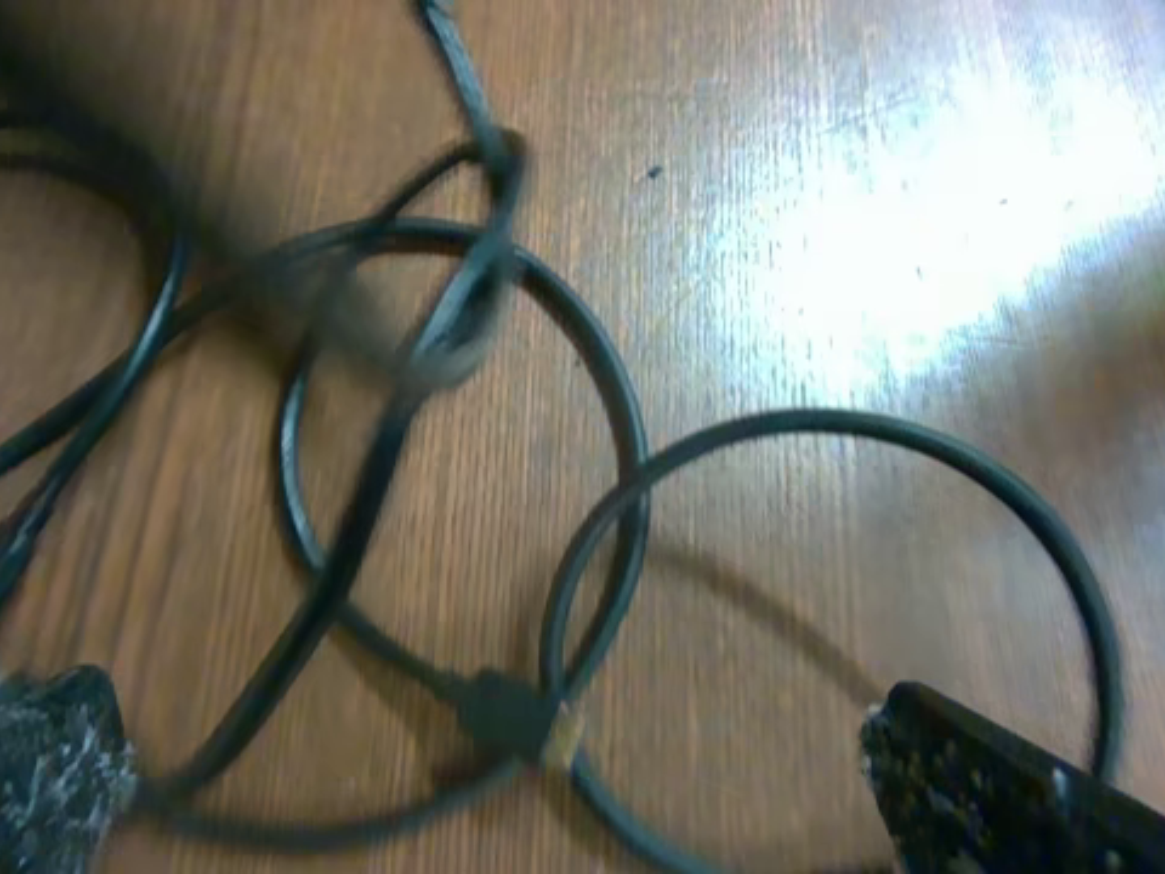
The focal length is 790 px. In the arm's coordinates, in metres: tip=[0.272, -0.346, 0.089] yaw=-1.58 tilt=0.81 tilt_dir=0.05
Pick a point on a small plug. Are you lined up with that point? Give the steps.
Small plug: pixel (520, 724)
Going straight down, the gripper lands at: (532, 721)
Error right in the image ≈ -0.003 m
Error up in the image ≈ -0.001 m
Image right, in the arm's axes = (cos(yaw), sin(yaw)) = (cos(-1.58), sin(-1.58)) = (-0.009, -1.000)
Image up, in the arm's axes = (-sin(yaw), cos(yaw)) = (1.000, -0.009)
Move = error right × image right + error up × image up = -0.003 × (-0.009, -1.000) + (-0.001) × (1.000, -0.009) = (-0.001, 0.003) m
Target = tip + move = (0.272, -0.346) + (-0.001, 0.003) = (0.271, -0.343) m
Length of the move = √((-0.001)² + 0.003²) = 0.003 m
Lined up (within 0.02 m)? 0.003 < 0.02, so yes
